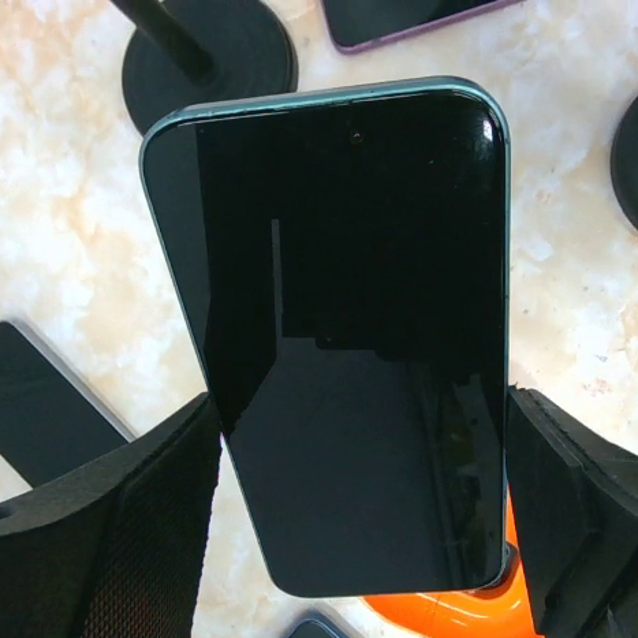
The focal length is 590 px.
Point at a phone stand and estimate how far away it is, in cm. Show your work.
Pixel: (211, 48)
Opposite edges: (124, 67), (292, 48)
Size in the image = sqrt((292 - 124)^2 + (67 - 48)^2) = 169 px
Actual size ≈ 10.8 cm
Depth = focal length * actual size / size in the image = 590 * 10.8 / 169 = 37.7 cm
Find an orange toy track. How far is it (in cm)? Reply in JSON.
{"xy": [476, 622], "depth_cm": 31.5}
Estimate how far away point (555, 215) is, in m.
0.340
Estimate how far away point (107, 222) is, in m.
0.384
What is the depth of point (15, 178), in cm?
39.6
